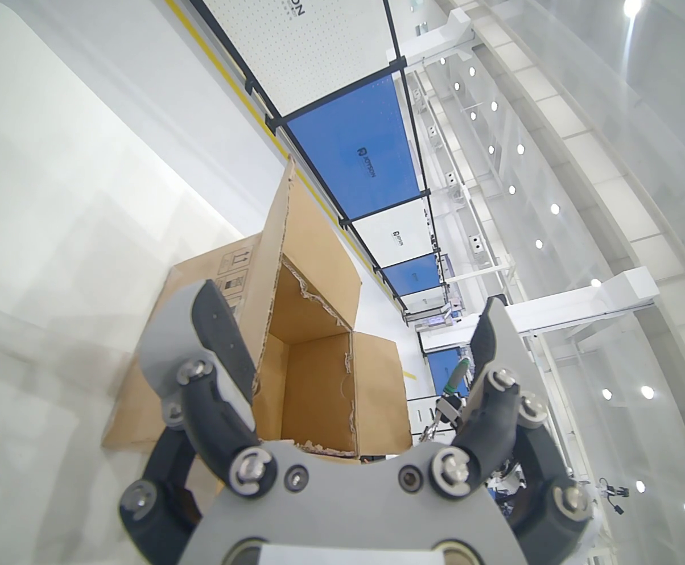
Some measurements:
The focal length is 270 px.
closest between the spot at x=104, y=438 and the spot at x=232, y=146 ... the spot at x=104, y=438
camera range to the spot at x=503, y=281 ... 6.31 meters
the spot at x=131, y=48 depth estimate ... 1.16 meters
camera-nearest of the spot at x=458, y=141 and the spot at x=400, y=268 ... the spot at x=400, y=268
